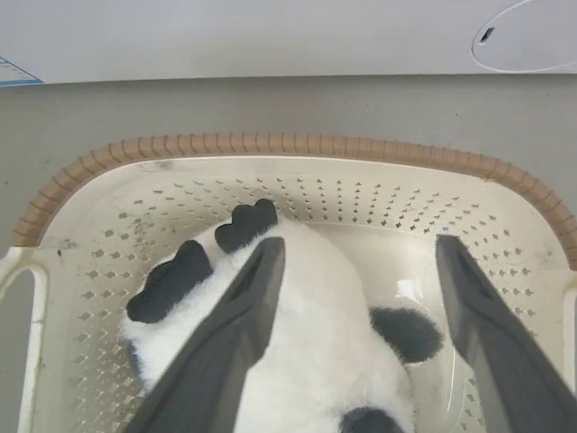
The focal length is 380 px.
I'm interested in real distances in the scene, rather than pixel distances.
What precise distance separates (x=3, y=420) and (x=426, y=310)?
15.02 inches

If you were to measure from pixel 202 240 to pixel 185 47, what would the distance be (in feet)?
0.516

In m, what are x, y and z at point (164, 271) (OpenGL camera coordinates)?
(-0.069, -0.032, -0.233)

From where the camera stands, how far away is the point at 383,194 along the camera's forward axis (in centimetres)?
23.3

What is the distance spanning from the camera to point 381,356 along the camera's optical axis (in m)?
0.247

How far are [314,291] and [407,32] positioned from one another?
0.189 meters

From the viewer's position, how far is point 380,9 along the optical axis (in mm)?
238

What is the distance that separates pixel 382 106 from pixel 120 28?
8.33 inches

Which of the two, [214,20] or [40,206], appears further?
[214,20]

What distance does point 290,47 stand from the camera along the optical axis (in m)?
0.294

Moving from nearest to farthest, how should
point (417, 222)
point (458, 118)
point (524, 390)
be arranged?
point (524, 390), point (417, 222), point (458, 118)

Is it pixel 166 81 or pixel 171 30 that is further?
pixel 166 81

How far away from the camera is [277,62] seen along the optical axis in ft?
1.039

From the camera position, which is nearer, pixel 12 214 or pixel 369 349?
pixel 369 349

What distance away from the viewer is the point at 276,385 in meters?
0.216

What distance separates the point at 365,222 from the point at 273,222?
7.5 cm

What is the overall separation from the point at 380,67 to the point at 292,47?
7.4 centimetres

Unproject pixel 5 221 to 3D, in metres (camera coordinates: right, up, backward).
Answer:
(-0.261, -0.006, -0.404)

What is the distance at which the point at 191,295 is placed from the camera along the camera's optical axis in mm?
231

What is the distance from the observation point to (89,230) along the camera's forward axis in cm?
25.0

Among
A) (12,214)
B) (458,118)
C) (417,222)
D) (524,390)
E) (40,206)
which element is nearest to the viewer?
(524,390)

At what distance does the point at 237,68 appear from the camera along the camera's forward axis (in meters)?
0.334

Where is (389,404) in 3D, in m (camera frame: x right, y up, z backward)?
(0.064, -0.122, -0.235)
